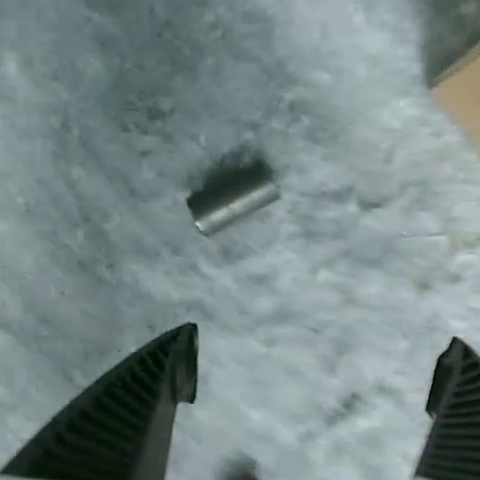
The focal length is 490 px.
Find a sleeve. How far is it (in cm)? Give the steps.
Position in the image: (232, 197)
Edge pixels: (190, 211), (272, 168)
Size in the image = sqrt((272 - 190)**2 + (211 - 168)**2) = 93 px
Actual size ~ 3.9 cm
Distance from the camera = focal length * actual size / size in the image = 490 * 3.9 / 93 = 20.5 cm
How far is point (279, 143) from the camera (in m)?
0.20
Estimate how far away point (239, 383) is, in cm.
20.8
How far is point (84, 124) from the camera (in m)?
0.20
